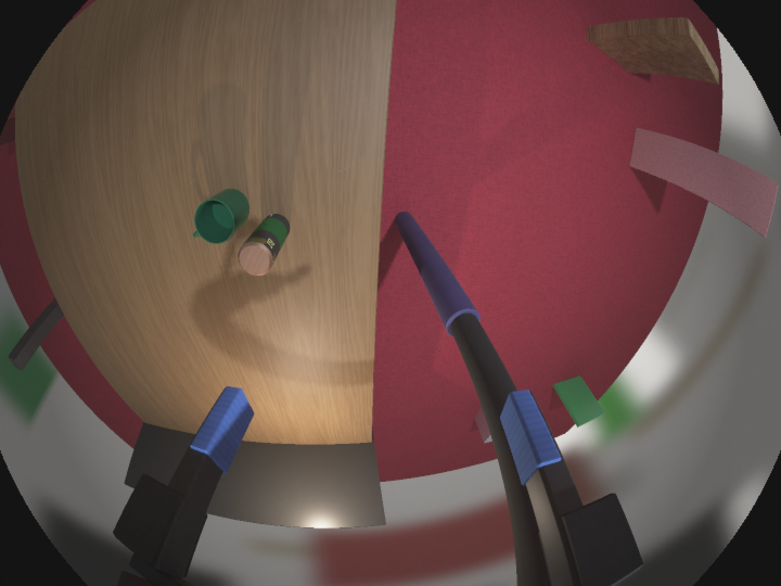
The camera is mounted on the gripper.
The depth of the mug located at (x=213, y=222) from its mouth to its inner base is 6.6 cm.
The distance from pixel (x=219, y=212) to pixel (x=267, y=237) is 15.7 cm.
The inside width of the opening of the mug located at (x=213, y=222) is 7.2 cm.
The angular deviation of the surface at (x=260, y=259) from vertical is 90°.
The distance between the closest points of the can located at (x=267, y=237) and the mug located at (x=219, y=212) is 3.1 cm.
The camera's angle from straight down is 35°.
